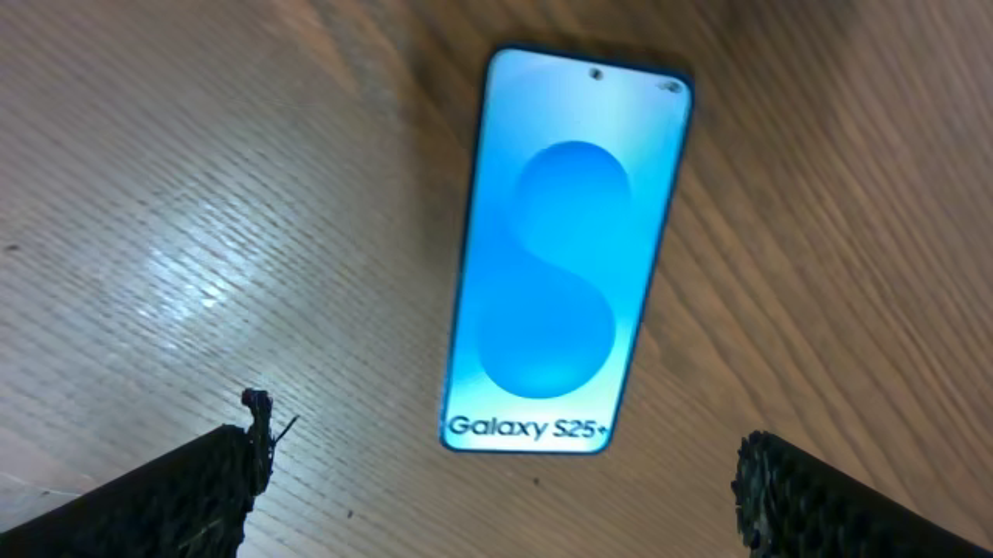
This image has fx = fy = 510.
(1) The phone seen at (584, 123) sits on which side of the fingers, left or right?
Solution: Right!
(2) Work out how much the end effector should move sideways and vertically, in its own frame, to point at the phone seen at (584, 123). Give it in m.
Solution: Go 0.03 metres right and 0.04 metres up.
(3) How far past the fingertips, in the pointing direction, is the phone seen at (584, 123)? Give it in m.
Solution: 0.11 metres ahead.
